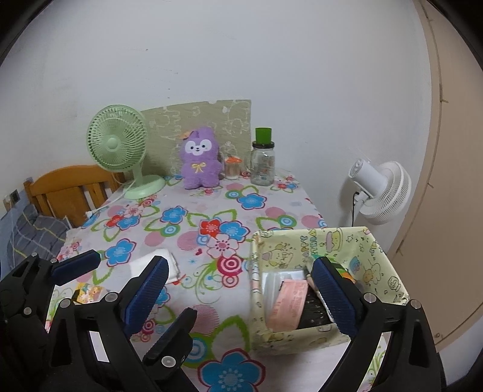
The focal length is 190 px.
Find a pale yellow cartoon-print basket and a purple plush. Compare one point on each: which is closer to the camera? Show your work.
Pale yellow cartoon-print basket: at (354, 252), depth ≈ 27.3 cm
Purple plush: at (202, 168), depth ≈ 58.3 cm
Depths: 27.3 < 58.3
Closer: pale yellow cartoon-print basket
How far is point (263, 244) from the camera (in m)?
0.264
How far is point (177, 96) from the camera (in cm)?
57.0
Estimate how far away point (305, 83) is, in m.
0.561
